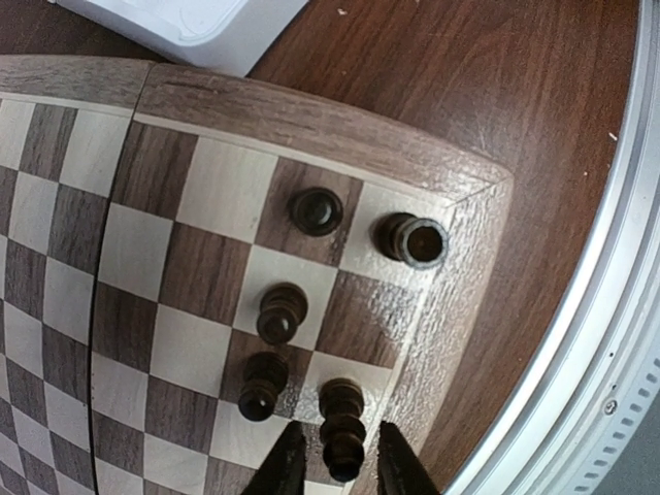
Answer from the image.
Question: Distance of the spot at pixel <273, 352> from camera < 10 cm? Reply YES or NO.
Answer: NO

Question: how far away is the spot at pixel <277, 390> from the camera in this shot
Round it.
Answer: about 11 cm

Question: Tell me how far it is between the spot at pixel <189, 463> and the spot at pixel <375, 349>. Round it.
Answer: about 10 cm

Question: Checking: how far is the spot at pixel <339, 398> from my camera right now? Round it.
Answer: about 11 cm

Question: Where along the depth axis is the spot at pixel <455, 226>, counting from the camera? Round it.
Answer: about 12 cm

